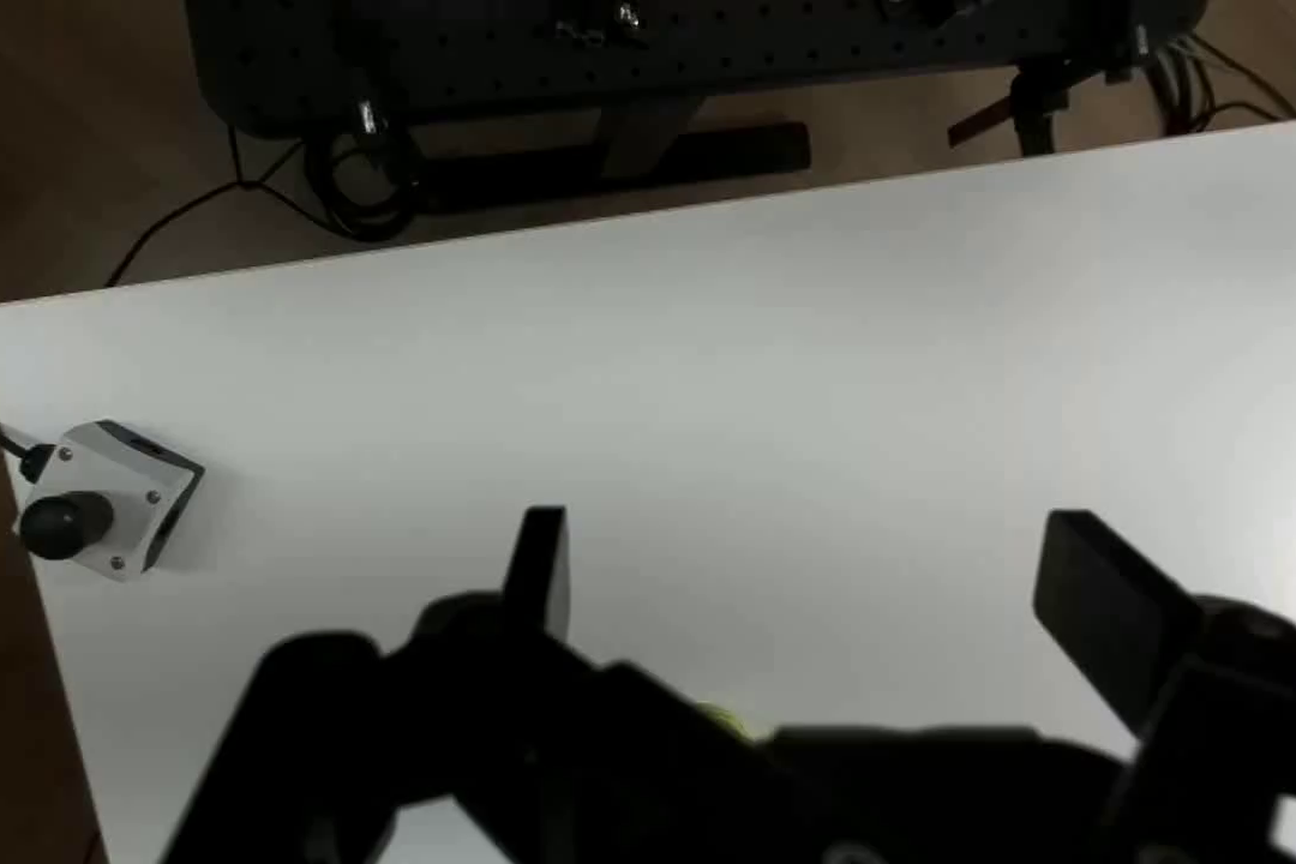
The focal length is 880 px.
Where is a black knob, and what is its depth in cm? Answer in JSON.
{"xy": [66, 520], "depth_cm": 50.8}
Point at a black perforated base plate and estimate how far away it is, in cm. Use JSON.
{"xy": [477, 55], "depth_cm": 56.1}
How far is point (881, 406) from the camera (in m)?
0.672
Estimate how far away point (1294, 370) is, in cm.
71.4
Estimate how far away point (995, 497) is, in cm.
69.3
